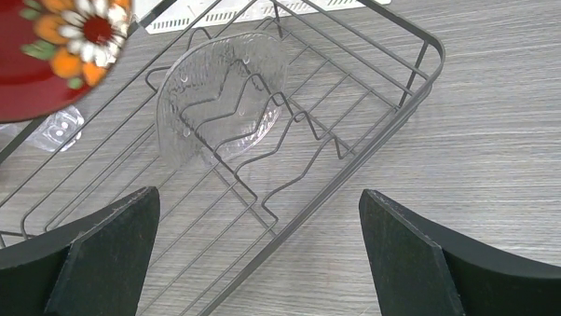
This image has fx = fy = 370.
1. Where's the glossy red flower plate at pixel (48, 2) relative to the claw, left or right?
left
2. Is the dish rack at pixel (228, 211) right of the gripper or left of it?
left
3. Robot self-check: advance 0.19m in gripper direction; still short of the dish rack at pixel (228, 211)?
no
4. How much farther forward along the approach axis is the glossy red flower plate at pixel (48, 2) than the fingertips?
0.139m
